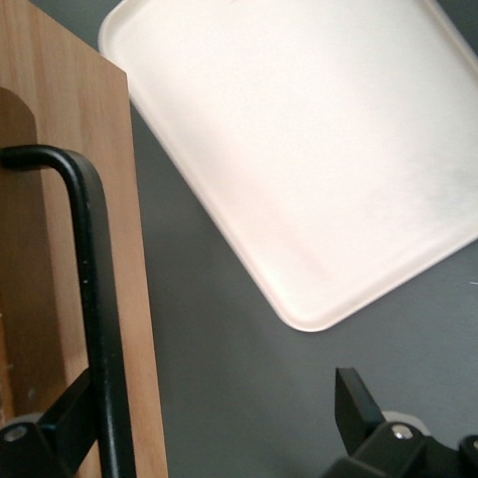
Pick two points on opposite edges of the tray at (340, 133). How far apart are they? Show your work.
Actual size ≈ 27.9 cm
Edge pixels: (194, 191), (449, 22)
Size in pixels = √((449 − 194)² + (191 − 22)²) = 306 px
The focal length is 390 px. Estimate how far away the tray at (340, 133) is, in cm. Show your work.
Distance from the camera = focal length × actual size / size in pixels = 390 × 27.9 / 306 = 35.6 cm
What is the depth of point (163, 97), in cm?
39.8
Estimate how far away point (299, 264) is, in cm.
38.5
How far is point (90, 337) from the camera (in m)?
0.12
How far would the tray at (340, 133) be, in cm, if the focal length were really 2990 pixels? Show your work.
Distance from the camera = focal length × actual size / size in pixels = 2990 × 27.9 / 306 = 272.6 cm
